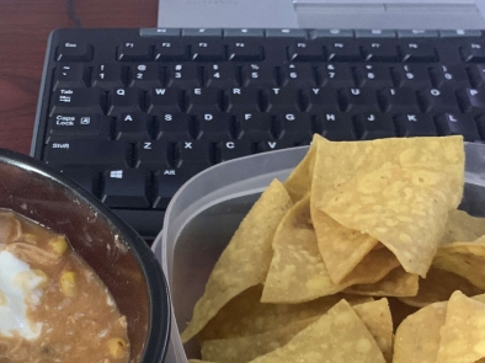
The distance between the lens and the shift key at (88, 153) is 45.1cm.
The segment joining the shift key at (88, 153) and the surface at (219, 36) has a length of 11.1cm.
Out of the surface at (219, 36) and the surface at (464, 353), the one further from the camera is the surface at (219, 36).
